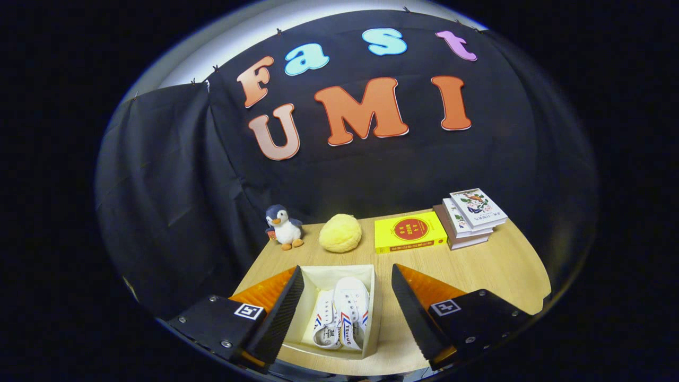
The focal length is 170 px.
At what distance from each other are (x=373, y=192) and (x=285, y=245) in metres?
0.501

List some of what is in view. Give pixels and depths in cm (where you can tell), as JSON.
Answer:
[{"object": "yellow ball", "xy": [340, 232], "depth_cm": 60.0}, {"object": "yellow book", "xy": [408, 233], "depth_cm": 57.7}, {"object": "penguin", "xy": [284, 227], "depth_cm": 70.0}, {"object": "box", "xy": [374, 313], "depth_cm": 26.0}, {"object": "counter", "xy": [504, 270]}]

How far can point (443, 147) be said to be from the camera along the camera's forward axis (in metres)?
0.650

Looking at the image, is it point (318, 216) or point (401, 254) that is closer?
point (401, 254)

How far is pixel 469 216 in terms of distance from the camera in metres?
0.477

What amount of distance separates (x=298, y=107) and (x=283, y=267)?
2.605ft

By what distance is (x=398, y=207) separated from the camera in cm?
85.1

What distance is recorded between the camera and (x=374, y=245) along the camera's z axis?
2.023 feet

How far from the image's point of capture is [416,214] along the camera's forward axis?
27.07 inches

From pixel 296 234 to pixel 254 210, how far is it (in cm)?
48.8

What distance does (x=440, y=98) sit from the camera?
1.752 feet

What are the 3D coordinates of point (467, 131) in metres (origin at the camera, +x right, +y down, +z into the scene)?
(0.537, -0.339, 0.579)

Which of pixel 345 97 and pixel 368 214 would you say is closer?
pixel 345 97

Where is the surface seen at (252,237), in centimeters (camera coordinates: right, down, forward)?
(-62.4, 30.2, 102.2)

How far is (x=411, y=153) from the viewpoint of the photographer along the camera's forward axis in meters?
0.699

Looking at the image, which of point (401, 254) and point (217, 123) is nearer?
point (401, 254)

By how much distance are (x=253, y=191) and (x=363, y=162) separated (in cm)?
70.6

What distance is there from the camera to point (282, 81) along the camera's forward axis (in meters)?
0.605
